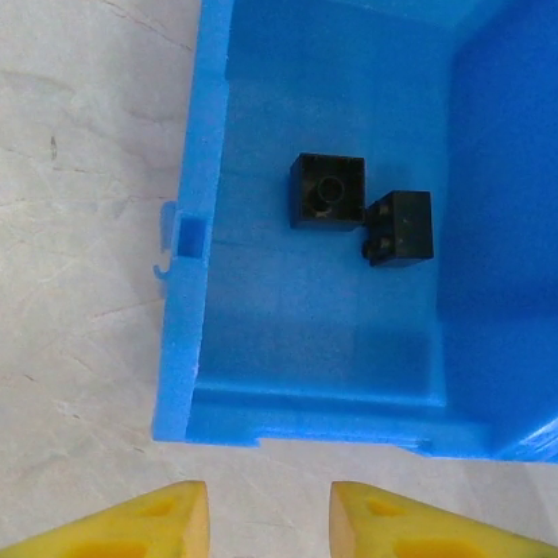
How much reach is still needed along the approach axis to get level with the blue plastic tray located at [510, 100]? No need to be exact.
About 0.19m.
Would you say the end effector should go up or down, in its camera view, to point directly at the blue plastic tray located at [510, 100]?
Up.
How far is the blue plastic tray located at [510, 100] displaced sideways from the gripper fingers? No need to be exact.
Right: 0.11m.
